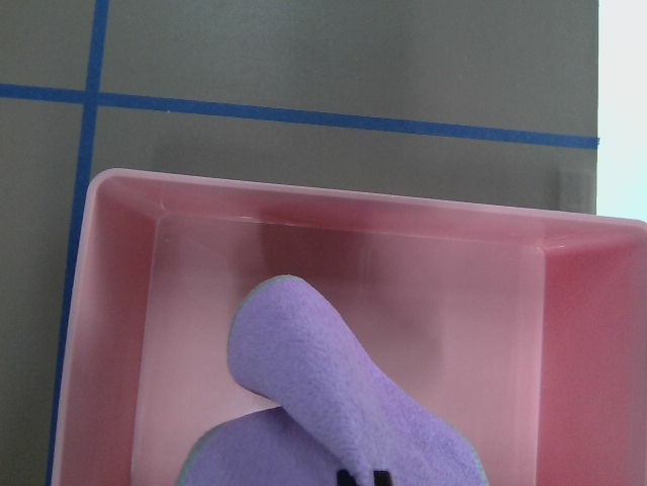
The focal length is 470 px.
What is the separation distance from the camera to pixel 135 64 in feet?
1.16

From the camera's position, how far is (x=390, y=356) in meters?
0.36

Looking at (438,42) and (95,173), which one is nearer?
(95,173)

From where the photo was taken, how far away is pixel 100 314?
0.27 m

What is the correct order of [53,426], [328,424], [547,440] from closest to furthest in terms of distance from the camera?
1. [328,424]
2. [53,426]
3. [547,440]

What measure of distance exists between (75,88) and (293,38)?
169 millimetres

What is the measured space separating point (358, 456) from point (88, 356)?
0.543 feet

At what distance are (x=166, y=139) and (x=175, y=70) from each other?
5.4 cm

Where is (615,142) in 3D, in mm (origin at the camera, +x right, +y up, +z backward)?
(241, 82, -387)

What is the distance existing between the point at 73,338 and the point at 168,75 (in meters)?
0.21

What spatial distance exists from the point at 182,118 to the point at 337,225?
0.467 feet

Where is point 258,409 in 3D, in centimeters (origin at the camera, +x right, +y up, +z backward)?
(-4.9, -12.4, -34.6)

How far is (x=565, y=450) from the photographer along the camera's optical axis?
1.111 ft

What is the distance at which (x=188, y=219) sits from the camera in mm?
346

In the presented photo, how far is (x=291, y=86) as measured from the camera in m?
0.36

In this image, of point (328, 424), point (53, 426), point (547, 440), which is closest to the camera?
point (328, 424)

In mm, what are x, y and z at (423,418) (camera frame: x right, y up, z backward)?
(44, -79, -209)

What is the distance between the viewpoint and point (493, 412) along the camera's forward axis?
14.21 inches

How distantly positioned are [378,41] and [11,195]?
301 mm

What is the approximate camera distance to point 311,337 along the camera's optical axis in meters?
0.21

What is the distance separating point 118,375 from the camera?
0.30m

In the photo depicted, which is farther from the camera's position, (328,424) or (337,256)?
(337,256)

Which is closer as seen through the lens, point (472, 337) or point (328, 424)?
point (328, 424)
